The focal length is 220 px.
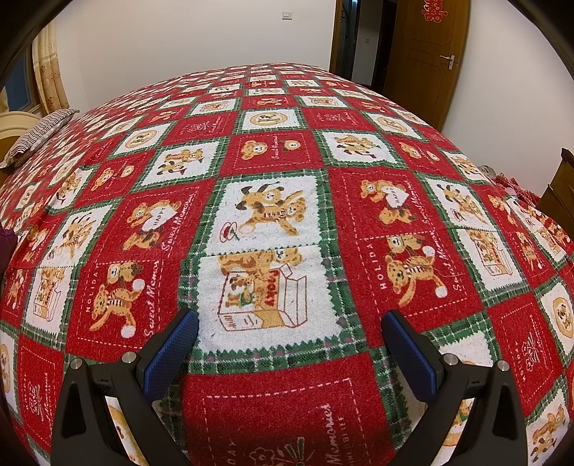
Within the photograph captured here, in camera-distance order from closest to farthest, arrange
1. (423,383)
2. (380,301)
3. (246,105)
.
(423,383) < (380,301) < (246,105)

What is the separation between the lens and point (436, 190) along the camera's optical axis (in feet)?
0.648

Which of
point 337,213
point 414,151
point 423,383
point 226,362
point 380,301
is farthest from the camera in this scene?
point 414,151

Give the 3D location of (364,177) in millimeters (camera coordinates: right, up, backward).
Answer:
(74, 69, -202)

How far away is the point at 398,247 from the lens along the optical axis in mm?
148

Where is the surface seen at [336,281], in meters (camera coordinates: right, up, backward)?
(0.029, -0.021, -0.133)

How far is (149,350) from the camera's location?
0.072 meters

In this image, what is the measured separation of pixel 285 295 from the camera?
0.128 metres

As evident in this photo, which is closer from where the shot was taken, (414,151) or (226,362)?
(226,362)

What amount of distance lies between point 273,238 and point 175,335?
0.093 m

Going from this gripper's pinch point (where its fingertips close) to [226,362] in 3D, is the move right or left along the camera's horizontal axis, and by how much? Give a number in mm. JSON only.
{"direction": "left", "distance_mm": 34}

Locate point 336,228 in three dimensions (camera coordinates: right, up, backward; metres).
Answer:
(0.034, 0.014, -0.160)

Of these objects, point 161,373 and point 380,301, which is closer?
point 161,373

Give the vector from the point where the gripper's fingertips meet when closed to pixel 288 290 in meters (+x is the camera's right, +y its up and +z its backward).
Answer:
(-0.002, 0.011, 0.000)

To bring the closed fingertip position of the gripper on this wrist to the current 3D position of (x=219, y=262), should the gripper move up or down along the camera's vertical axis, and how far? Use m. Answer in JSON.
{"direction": "up", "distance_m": 0.026}

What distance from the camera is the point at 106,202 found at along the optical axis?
18.1 cm

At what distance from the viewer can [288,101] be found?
1.157 feet

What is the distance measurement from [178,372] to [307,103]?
1.407 feet

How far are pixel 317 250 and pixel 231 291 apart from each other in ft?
0.204

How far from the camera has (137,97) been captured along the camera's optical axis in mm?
558

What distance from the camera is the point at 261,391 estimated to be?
0.093m

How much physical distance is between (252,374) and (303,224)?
108 mm

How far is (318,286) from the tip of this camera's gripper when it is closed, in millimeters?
21

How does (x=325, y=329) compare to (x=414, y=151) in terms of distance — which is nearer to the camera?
(x=325, y=329)

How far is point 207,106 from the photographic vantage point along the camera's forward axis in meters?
0.350

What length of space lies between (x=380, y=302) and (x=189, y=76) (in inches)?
45.56

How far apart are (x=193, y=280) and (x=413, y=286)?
14.5 cm
